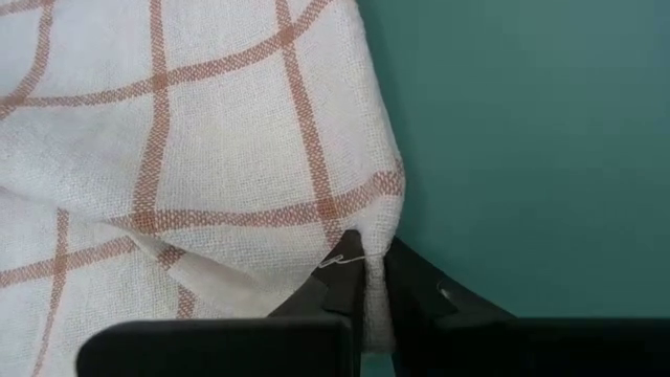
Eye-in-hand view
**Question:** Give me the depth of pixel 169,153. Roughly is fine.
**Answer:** Roughly 5 inches from the viewpoint.

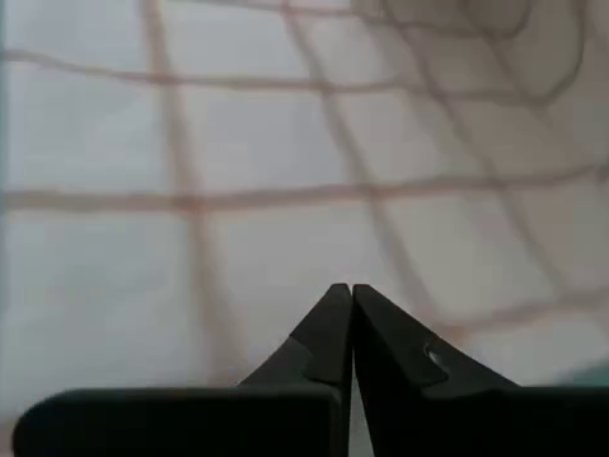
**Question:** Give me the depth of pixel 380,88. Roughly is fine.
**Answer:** Roughly 8 inches from the viewpoint.

